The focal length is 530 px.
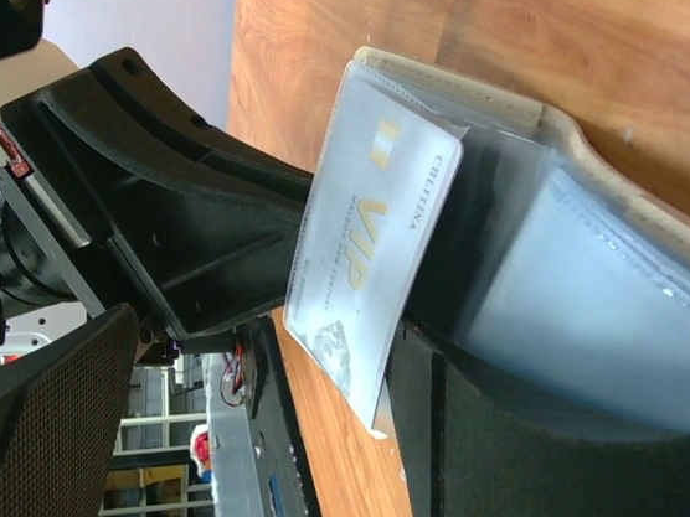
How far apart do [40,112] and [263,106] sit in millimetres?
303

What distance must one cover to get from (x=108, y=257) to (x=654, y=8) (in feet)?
0.55

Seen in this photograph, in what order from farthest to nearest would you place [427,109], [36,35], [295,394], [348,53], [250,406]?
1. [250,406]
2. [295,394]
3. [348,53]
4. [36,35]
5. [427,109]

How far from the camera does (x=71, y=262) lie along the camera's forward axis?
174 mm

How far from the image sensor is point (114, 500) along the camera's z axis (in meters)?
4.30

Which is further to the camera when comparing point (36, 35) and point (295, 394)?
point (295, 394)

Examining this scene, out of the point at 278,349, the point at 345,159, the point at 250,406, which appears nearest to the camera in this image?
the point at 345,159

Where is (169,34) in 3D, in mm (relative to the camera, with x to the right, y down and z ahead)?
(-217, -279, 632)

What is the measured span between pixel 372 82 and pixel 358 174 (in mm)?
24

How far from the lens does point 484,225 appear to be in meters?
0.12

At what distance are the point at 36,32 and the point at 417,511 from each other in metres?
0.20

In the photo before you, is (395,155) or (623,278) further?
(395,155)

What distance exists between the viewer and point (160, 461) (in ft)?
14.68

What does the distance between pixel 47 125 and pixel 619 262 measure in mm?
161

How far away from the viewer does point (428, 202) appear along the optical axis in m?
0.12

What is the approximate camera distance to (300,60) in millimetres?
331

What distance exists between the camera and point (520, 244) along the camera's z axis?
4.38 inches

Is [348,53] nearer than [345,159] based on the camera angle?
No

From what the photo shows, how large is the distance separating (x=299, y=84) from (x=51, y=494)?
11.33 inches

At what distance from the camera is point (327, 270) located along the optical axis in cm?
15.9

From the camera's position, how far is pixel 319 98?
0.961 feet

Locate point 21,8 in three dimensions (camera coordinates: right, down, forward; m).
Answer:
(-0.110, -0.086, 0.167)

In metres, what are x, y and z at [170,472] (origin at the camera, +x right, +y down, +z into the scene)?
(-1.510, 1.860, 4.491)
